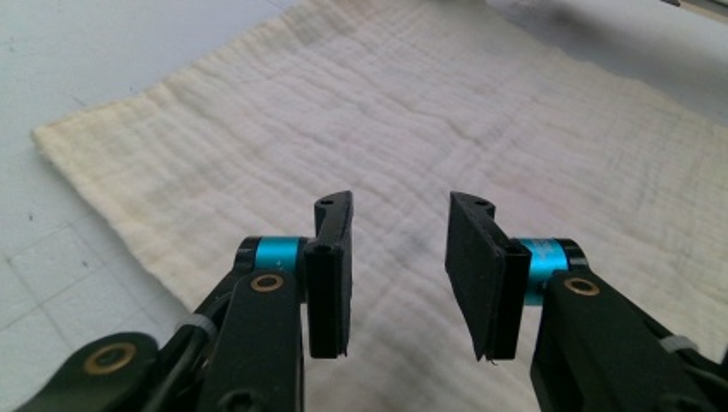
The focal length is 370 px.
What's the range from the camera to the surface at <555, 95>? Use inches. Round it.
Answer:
9
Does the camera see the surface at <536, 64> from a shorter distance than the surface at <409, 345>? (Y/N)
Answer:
N
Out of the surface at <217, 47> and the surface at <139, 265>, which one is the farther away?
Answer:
surface at <217, 47>
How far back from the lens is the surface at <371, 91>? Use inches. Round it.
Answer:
8
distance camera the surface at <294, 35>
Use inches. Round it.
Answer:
9
